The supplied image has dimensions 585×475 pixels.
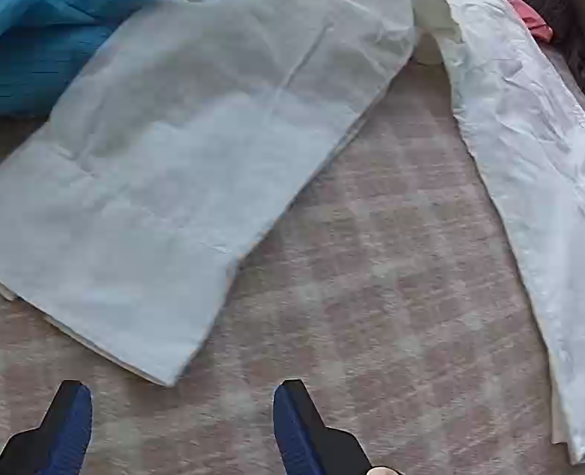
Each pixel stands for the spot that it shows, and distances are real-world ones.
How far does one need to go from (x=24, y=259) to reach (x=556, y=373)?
0.876ft

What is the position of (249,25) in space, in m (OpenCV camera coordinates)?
(-0.018, -0.113, 0.227)

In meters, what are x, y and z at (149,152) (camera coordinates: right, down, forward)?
(-0.058, -0.035, 0.181)

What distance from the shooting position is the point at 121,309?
0.15 metres

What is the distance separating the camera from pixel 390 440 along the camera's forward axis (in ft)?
0.57

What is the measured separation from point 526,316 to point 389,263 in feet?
0.32

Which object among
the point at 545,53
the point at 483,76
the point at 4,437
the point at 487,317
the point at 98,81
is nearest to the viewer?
the point at 4,437

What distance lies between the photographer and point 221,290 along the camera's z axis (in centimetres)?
16.8

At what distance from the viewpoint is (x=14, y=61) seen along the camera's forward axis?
0.17 m

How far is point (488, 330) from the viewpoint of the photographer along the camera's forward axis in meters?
0.22

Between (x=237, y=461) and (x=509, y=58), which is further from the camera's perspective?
(x=509, y=58)

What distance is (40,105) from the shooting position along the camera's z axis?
0.591 ft

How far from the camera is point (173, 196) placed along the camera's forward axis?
178mm

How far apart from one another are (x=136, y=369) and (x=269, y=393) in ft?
0.17

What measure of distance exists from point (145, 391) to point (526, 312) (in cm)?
20.6

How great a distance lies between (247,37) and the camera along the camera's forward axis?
22.7 centimetres

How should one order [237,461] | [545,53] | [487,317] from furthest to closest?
[545,53] → [487,317] → [237,461]

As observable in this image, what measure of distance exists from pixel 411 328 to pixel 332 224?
60mm

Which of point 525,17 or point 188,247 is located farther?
point 525,17

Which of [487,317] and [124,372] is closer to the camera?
[124,372]

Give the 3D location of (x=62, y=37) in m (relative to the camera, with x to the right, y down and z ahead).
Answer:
(-0.100, -0.096, 0.178)

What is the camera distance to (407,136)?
26.4cm

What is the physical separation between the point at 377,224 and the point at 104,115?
0.14m
